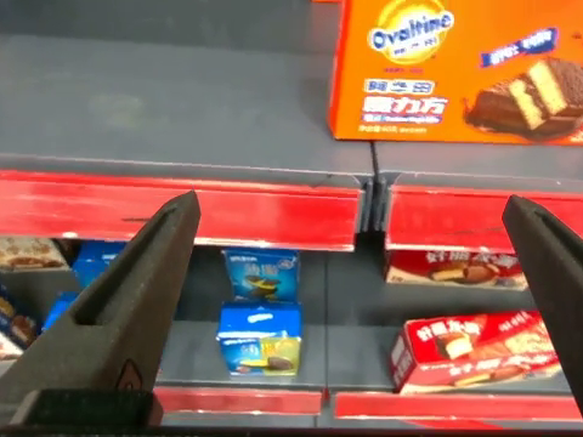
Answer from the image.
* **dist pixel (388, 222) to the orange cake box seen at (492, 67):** 0.104m
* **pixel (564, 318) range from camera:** 0.088m
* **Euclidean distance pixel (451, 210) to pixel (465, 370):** 0.338m
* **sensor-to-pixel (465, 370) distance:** 0.478m
